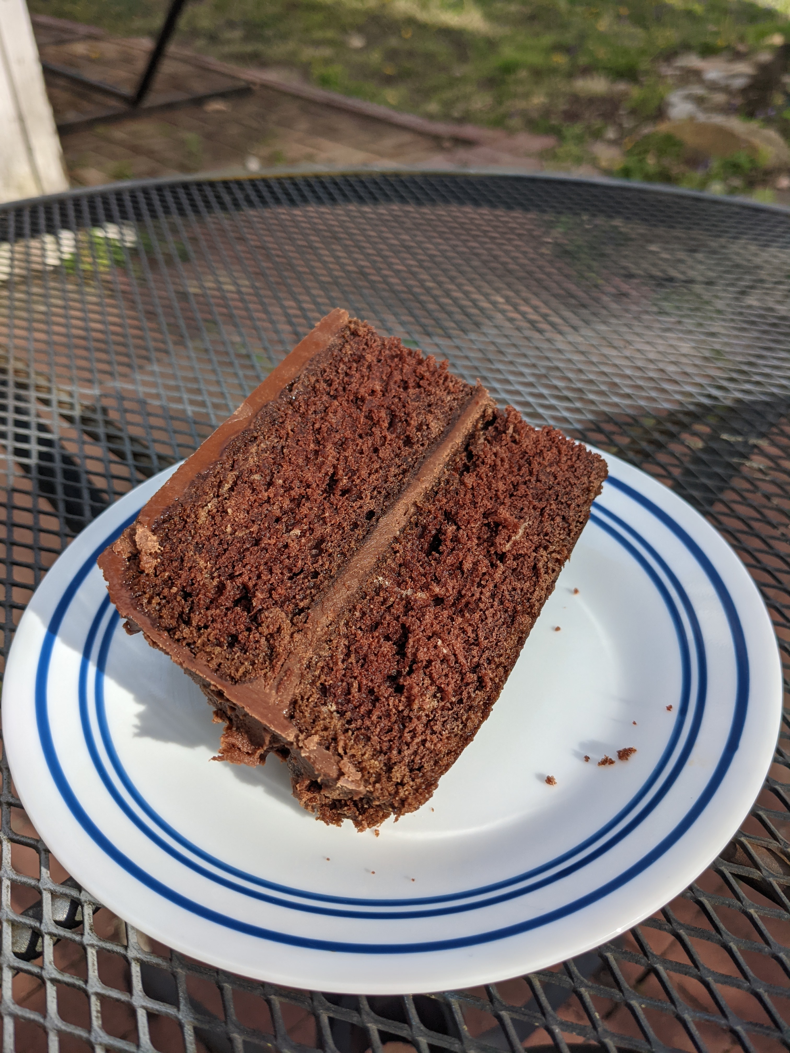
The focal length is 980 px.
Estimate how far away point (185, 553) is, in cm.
21.1
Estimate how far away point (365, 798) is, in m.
0.188
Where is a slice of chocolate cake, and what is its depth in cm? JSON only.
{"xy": [356, 567], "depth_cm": 21.6}
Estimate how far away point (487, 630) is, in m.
0.211
